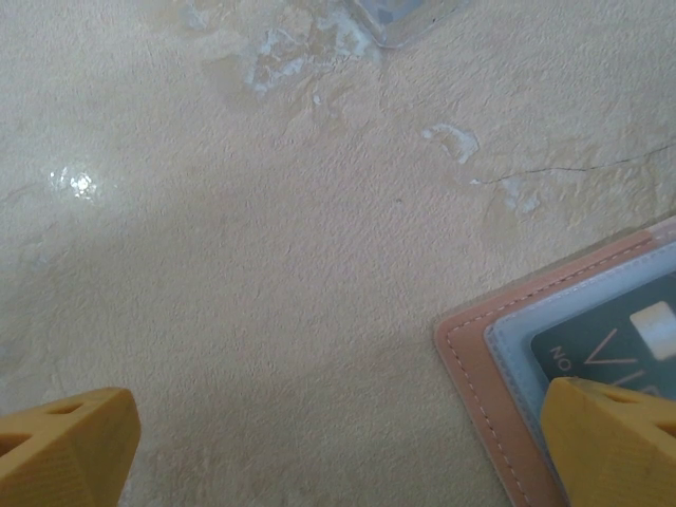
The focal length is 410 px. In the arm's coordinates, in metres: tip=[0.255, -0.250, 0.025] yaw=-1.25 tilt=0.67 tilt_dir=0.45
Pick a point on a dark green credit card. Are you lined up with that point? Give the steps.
Dark green credit card: at (618, 340)
Where the gripper would land, going straight down: (341, 394)
Gap right in the image ~ 0.066 m
Gap up in the image ~ 0.013 m
Image right, in the arm's axes = (cos(yaw), sin(yaw)) = (cos(-1.25), sin(-1.25)) = (0.315, -0.949)
Image up, in the arm's axes = (-sin(yaw), cos(yaw)) = (0.949, 0.315)
Move = gap right * image right + gap up * image up = 0.066 * (0.315, -0.949) + 0.013 * (0.949, 0.315) = (0.033, -0.059) m
Goal = tip + move = (0.255, -0.250) + (0.033, -0.059) = (0.288, -0.309) m
Distance to move = sqrt(0.033**2 + (-0.059)**2) = 0.068 m
Lined up (within 0.02 m)? 0.068 >= 0.02, so no
